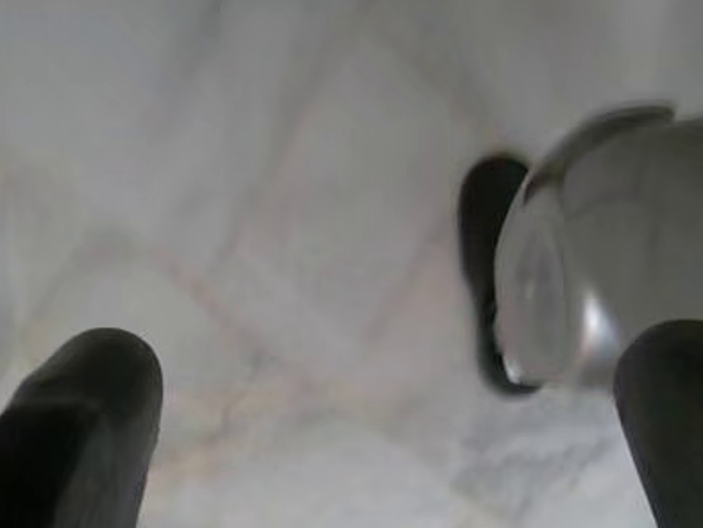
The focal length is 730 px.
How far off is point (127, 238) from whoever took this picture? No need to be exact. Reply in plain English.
Point (127, 238) sits 58cm from the camera.
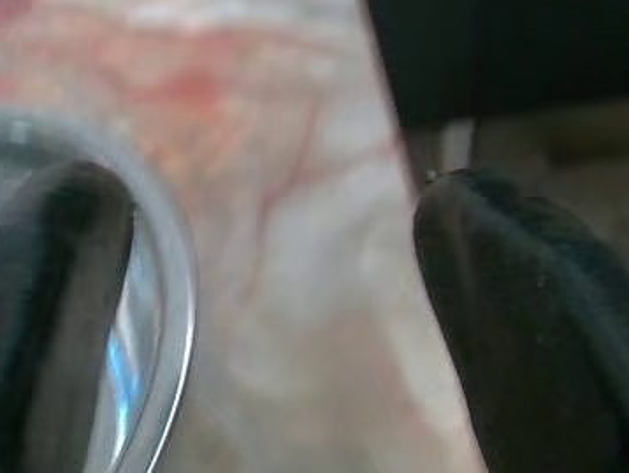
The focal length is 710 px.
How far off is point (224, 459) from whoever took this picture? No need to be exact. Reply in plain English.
Point (224, 459) sits 15cm from the camera.
